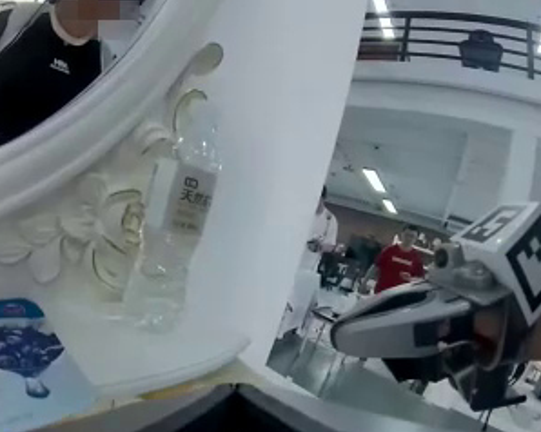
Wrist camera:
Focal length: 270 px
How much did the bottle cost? I can't tell the bottle's price from the photo.
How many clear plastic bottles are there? One bottle.
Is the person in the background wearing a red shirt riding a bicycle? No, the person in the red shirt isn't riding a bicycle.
Estimate depth: the point at [191, 142]. Give it in inches. No need to be exact. Answer in JSON. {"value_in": 10}
How far is the point at [80, 360] from where the picture was taken (inches)? No need to be exact. Answer in JSON. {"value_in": 6}
For this image, determine the depth of the bottle seen at [177, 224]. Give it in inches. No need to be exact. Answer in JSON. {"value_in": 9}
